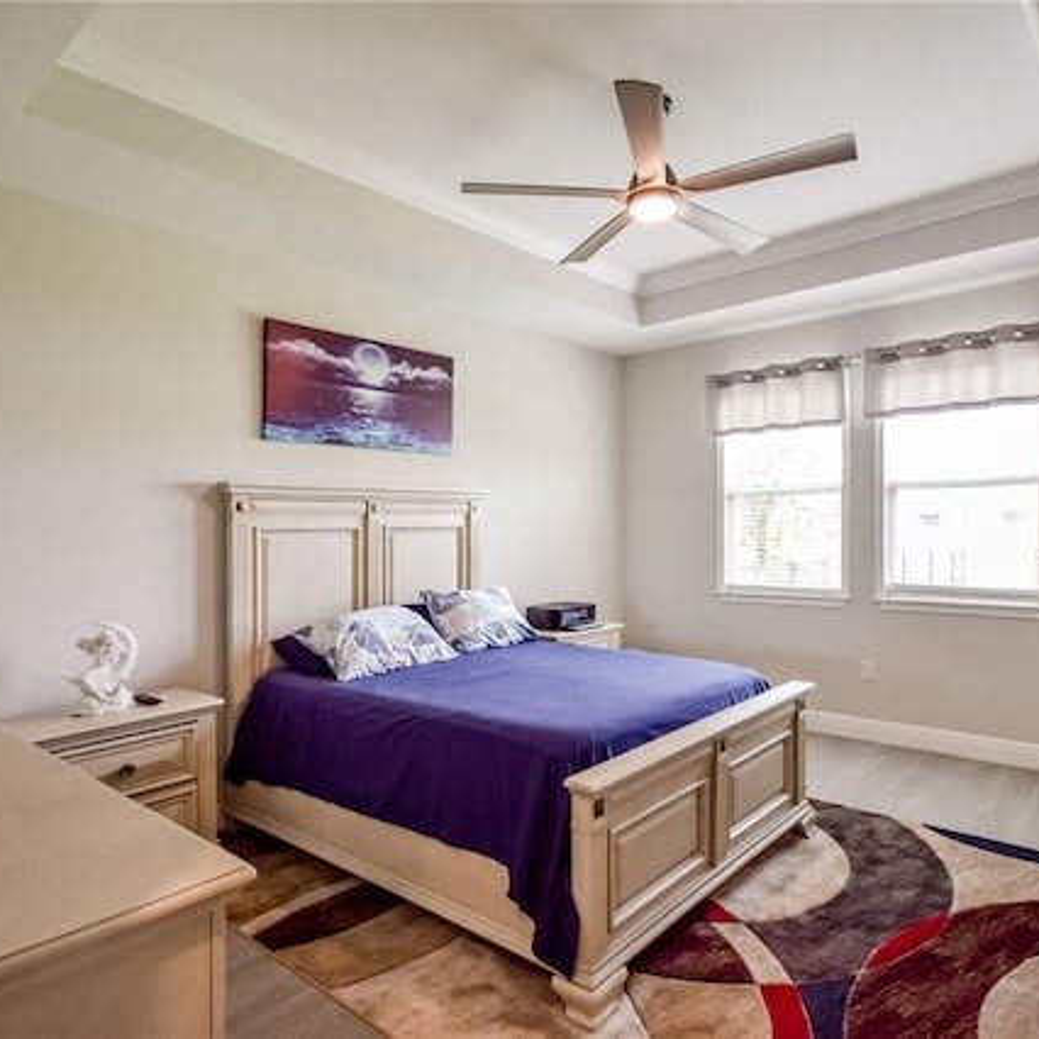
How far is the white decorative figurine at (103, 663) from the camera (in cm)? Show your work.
Edges: (103, 621), (103, 715)
Actual size ≈ 32.7 cm
Size in pixels = 715 - 621 = 94 px
Focal length ≈ 750 px
Depth = focal length * actual size / size in pixels = 750 * 32.7 / 94 = 260.9 cm
